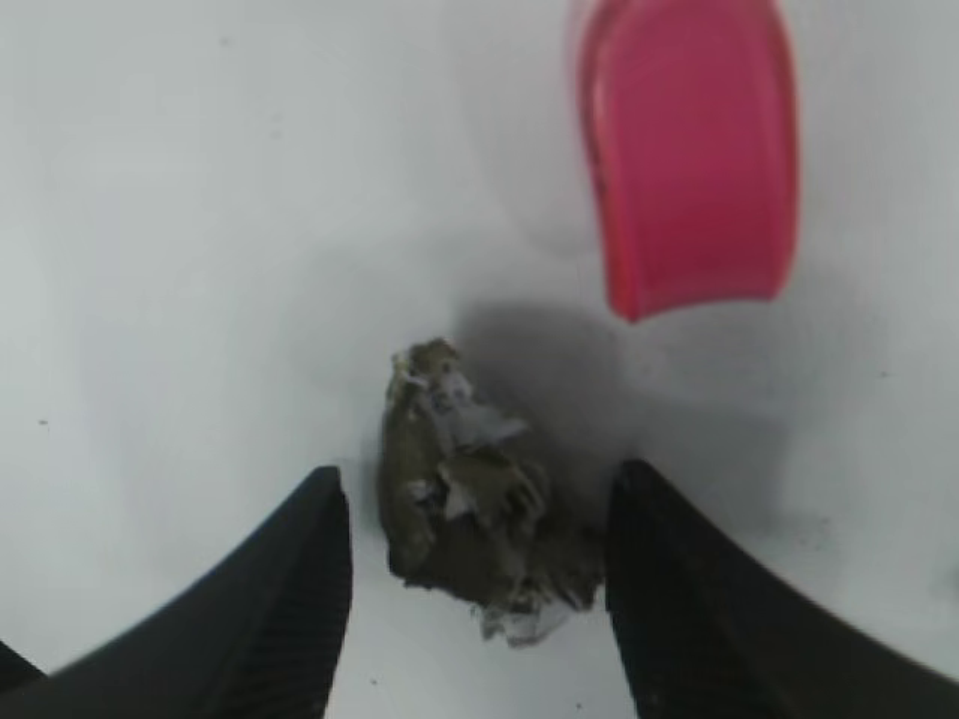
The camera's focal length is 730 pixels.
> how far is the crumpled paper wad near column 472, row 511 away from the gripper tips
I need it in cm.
About 1.8 centimetres
